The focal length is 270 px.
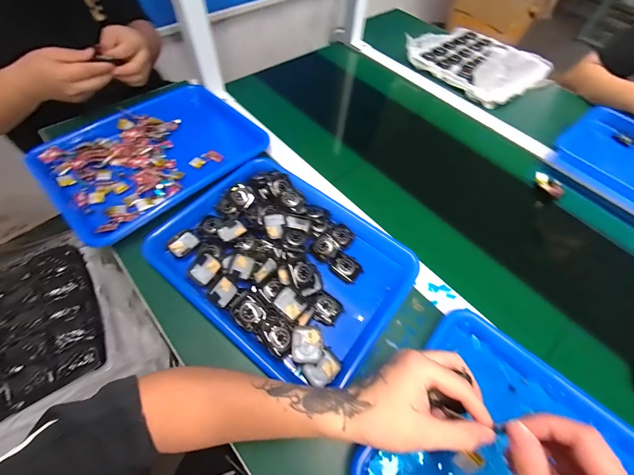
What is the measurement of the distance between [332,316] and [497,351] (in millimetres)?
216

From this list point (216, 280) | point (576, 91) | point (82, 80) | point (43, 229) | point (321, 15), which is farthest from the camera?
point (321, 15)

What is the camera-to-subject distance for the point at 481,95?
63.9 centimetres

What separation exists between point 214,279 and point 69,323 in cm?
27.2

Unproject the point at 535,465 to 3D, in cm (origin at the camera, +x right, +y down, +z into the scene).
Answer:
(15.4, 16.0, 19.3)

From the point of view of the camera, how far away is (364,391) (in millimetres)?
242

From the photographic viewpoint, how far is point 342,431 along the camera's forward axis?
22.9 cm

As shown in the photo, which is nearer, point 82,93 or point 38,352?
point 38,352

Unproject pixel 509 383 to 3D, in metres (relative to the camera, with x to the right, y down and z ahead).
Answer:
(0.239, 0.182, 0.340)

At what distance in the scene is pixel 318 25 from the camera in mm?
1337

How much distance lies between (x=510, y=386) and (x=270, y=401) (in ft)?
0.98

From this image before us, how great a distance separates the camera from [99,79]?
499 mm

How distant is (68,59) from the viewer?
1.520 ft

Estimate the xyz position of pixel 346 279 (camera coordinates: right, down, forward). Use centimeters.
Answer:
(4.2, 6.1, 39.8)

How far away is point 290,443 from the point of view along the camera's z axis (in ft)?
1.02

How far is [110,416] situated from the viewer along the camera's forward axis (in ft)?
0.82

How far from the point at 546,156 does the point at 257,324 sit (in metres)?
0.64

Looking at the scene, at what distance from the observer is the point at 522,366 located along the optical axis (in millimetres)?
343

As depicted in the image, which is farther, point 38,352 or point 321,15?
point 321,15

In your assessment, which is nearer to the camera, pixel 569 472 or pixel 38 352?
pixel 569 472

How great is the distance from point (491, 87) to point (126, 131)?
78.1 centimetres

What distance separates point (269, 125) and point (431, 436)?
27.46 inches

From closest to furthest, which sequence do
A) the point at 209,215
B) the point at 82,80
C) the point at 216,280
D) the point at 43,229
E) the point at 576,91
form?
the point at 216,280 < the point at 209,215 < the point at 82,80 < the point at 576,91 < the point at 43,229
